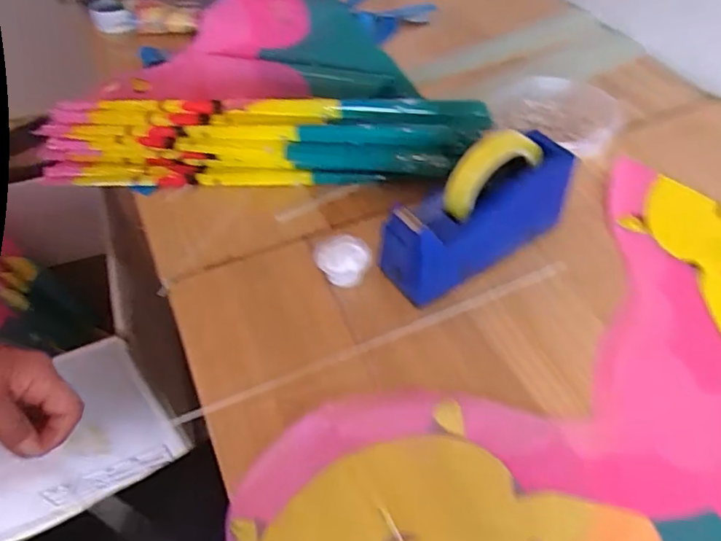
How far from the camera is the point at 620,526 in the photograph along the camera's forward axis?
423 millimetres

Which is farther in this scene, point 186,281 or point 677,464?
point 186,281

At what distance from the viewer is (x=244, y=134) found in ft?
2.238

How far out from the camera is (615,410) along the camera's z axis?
483 mm

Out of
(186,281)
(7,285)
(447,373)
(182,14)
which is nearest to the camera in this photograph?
(447,373)

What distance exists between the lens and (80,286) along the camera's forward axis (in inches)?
35.05

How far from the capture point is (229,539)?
0.426 meters

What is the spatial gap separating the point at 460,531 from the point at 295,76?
63.1cm

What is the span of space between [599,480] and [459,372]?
14.0 cm

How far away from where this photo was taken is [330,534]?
0.435 m

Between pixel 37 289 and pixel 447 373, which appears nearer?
pixel 447 373

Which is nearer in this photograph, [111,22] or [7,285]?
[7,285]

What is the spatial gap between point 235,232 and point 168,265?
82mm

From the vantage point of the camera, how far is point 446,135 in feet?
2.118

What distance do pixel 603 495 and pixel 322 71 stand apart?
2.129 feet

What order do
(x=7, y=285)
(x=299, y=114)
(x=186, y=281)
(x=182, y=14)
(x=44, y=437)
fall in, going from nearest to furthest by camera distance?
(x=44, y=437) → (x=186, y=281) → (x=299, y=114) → (x=7, y=285) → (x=182, y=14)

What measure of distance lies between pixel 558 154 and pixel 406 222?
0.578ft

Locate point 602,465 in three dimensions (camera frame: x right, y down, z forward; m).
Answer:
(0.195, 0.157, 0.453)

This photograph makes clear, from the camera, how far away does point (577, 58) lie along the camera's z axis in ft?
2.783

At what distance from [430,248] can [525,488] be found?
0.212 metres

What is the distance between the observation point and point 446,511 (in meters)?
0.433

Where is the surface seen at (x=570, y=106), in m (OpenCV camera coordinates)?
(0.272, -0.212, 0.730)

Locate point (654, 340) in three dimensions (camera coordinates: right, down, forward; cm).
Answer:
(27.4, 6.5, 52.6)
